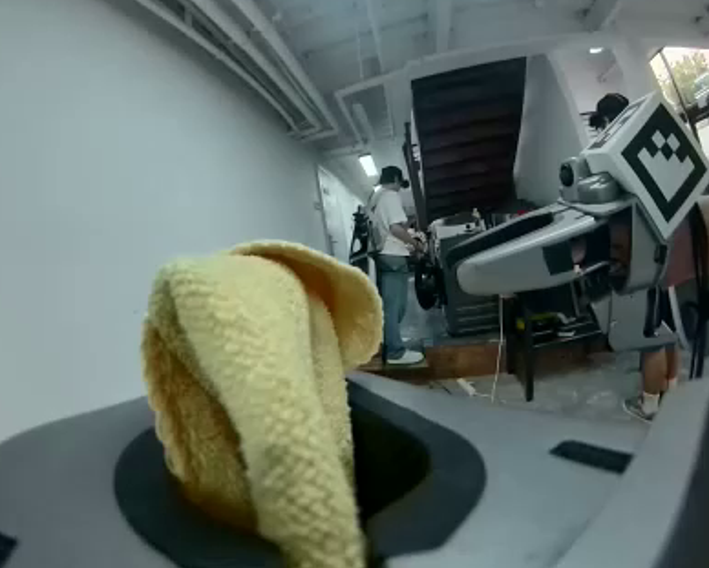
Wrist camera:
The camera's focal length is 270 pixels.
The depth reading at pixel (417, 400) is 0.3 ft.
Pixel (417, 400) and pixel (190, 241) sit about 4.7 ft from each other.
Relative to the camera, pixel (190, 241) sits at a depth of 4.0 ft.
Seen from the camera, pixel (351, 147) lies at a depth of 11.9 ft.
